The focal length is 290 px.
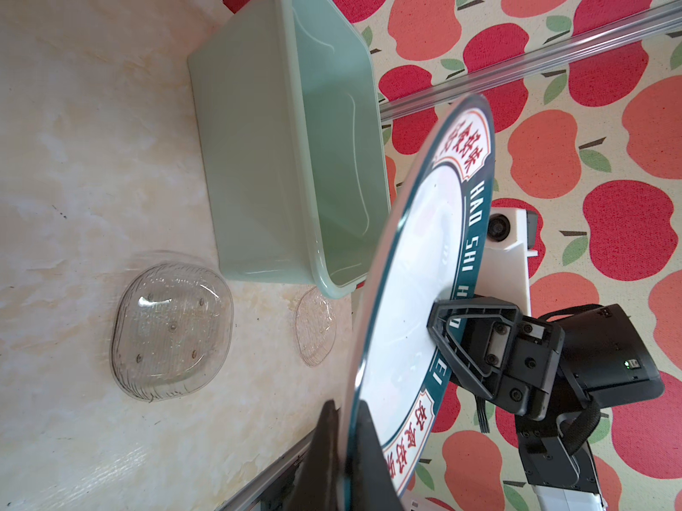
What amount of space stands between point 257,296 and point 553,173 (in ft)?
2.192

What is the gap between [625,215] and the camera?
1.848 ft

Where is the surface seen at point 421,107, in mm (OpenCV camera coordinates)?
(218, -374, 763)

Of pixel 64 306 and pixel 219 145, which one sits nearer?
pixel 64 306

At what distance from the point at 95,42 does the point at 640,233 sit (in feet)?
2.946

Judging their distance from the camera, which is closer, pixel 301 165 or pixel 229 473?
pixel 301 165

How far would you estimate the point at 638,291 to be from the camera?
1.803ft

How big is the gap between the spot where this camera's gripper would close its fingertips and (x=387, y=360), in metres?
0.047

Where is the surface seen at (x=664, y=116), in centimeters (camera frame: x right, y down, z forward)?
(62.5, -25.2, 54.2)

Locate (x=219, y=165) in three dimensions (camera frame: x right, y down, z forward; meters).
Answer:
(-0.164, -0.114, 0.385)

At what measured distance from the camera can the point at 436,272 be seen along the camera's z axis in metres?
0.167

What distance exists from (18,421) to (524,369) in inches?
15.76

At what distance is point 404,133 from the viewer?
2.607 ft

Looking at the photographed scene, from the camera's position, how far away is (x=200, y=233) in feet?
1.296

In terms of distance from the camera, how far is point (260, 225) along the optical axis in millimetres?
356

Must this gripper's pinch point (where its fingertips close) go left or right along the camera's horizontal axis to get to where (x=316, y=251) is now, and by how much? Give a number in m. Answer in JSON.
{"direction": "left", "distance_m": 0.026}

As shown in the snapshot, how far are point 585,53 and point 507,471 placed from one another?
871 millimetres

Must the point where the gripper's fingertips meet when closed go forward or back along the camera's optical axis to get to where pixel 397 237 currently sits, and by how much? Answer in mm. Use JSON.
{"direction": "back", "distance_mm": 17}

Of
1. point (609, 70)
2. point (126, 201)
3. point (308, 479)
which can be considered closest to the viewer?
point (308, 479)

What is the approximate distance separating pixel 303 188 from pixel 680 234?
0.708 metres

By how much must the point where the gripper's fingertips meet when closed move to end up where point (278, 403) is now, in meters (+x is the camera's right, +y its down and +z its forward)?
(-0.109, 0.192, 0.409)

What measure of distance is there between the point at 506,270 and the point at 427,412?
0.125m

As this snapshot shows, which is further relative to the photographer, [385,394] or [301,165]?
[301,165]

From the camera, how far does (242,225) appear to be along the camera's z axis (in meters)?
0.376

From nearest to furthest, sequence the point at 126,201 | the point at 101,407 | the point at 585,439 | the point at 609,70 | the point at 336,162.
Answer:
the point at 585,439 → the point at 101,407 → the point at 126,201 → the point at 336,162 → the point at 609,70

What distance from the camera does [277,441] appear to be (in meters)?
0.495

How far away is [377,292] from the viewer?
7.4cm
